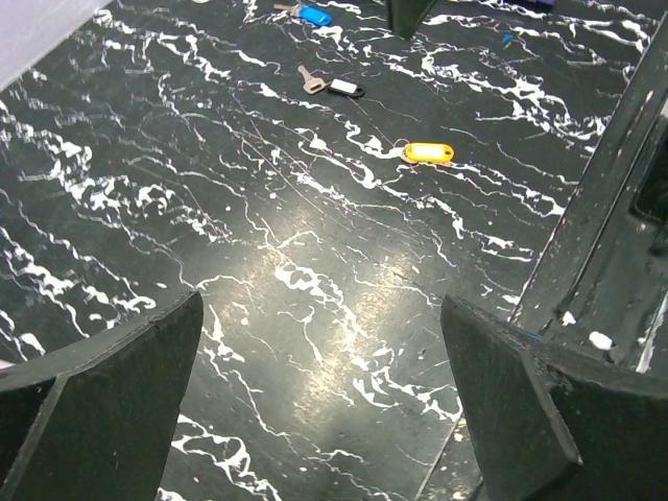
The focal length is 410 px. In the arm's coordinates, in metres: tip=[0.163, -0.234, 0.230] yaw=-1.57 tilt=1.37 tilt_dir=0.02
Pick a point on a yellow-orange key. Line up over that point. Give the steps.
Yellow-orange key: pixel (419, 151)
Where the gripper would land: (345, 398)
Error right in the image ≈ 0.082 m
Error up in the image ≈ 0.245 m
Image right, in the arm's axes = (cos(yaw), sin(yaw)) = (cos(-1.57), sin(-1.57)) = (0.001, -1.000)
Image up, in the arm's axes = (-sin(yaw), cos(yaw)) = (1.000, 0.001)
Move = error right × image right + error up × image up = 0.082 × (0.001, -1.000) + 0.245 × (1.000, 0.001) = (0.245, -0.082) m
New position = tip + move = (0.163, -0.234) + (0.245, -0.082) = (0.408, -0.316) m
Distance to move = √(0.245² + (-0.082)²) = 0.258 m
Lined up already (within 0.02 m)? 0.258 ≥ 0.02, so no
